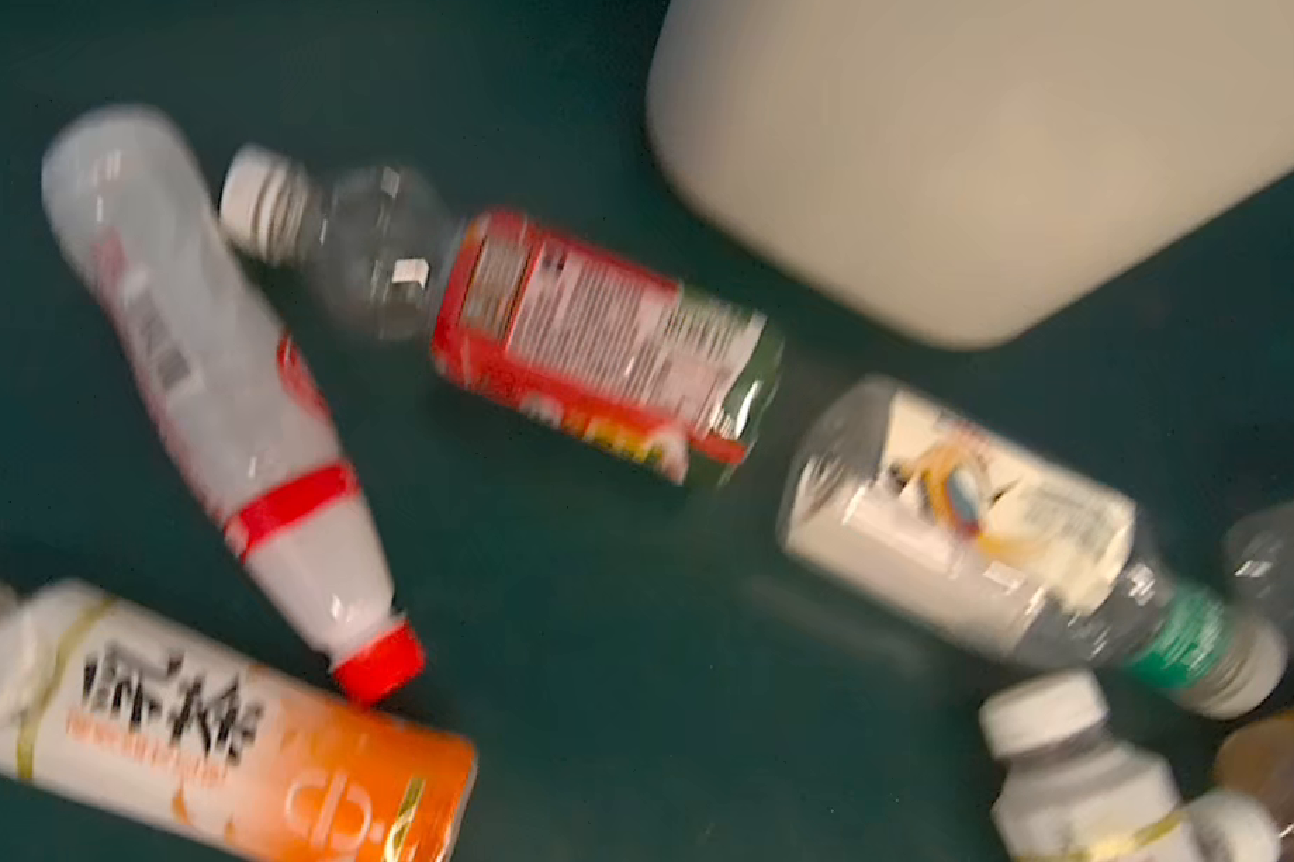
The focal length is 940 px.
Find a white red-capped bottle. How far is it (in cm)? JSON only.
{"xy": [227, 383], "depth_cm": 31.5}
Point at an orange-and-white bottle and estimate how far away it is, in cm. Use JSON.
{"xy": [114, 710], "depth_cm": 28.9}
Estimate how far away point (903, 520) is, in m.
0.337
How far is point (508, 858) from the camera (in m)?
0.348
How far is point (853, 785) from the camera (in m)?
0.376
